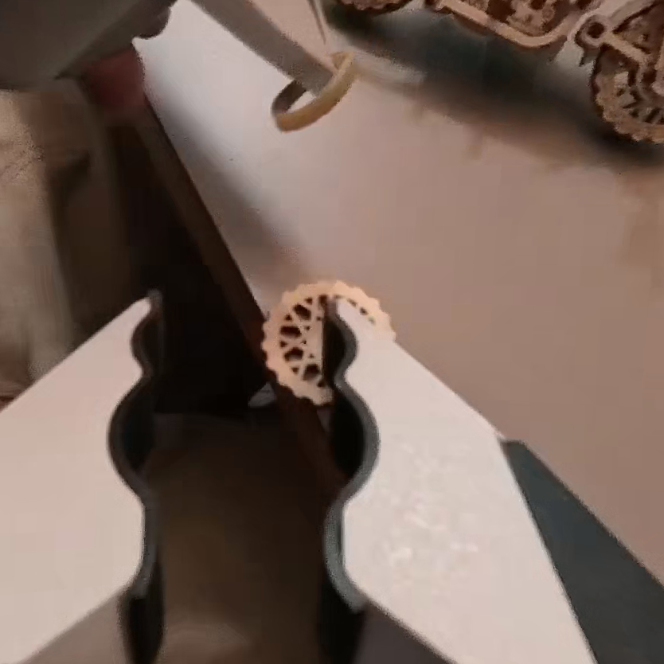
(1) How far does the spot at (20, 29) lie from the point of view of this shot?
A: 5.0 in B: 7.5 in C: 11.3 in
Solution: A
(2) How far is the small wooden gear @ (297, 352) from where the picture was taken?
A: 2.7 in B: 6.0 in
Solution: B
(3) Can you tell how far the spot at (155, 177) is from the camera?
A: 3.8 in B: 7.8 in C: 5.4 in
Solution: B
(4) What's the depth of the spot at (355, 470) in this frame?
A: 4.2 in B: 7.5 in
Solution: A
